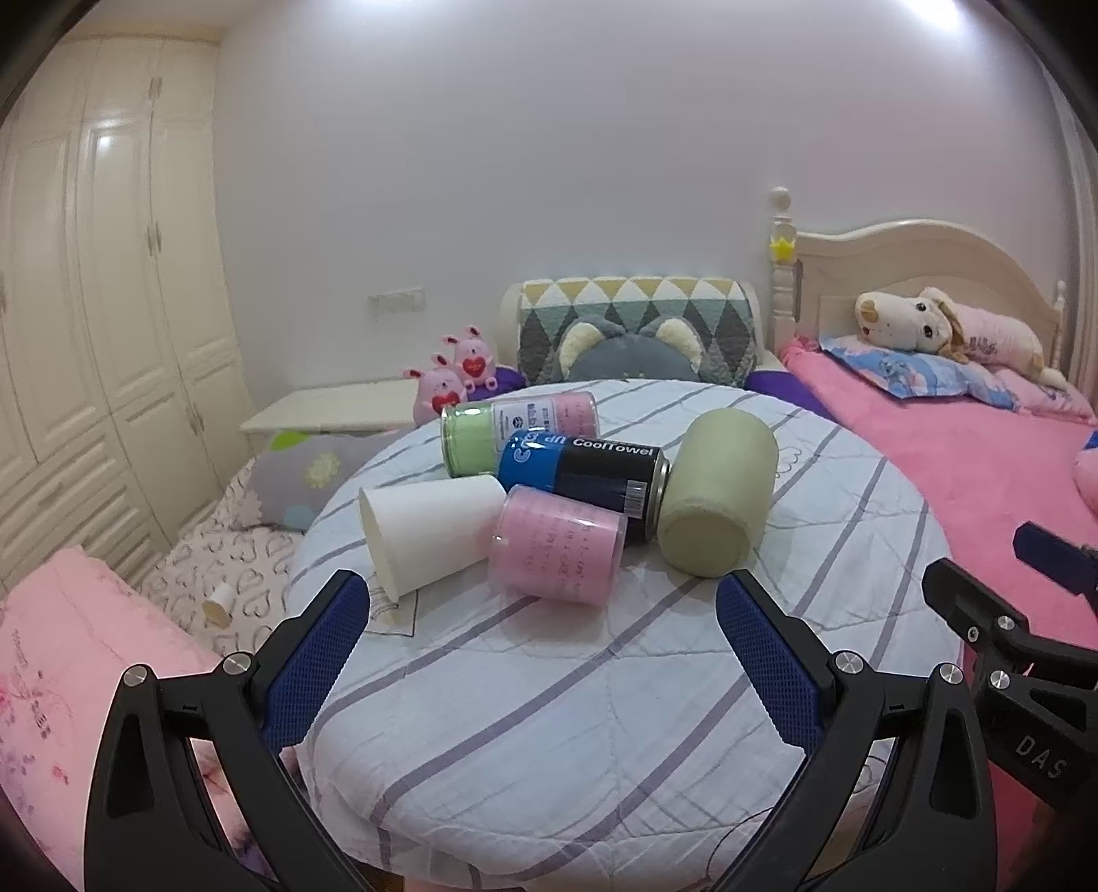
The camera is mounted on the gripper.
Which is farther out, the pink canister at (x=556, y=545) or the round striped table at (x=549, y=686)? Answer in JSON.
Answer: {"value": "pink canister"}
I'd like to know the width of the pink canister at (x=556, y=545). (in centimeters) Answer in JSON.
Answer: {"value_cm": 6.8}
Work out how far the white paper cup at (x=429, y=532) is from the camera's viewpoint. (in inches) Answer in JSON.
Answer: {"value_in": 9.0}
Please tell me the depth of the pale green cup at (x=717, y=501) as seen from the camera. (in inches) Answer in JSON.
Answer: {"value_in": 8.6}
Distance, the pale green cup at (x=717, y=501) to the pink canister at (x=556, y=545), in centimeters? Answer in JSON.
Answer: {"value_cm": 9.3}
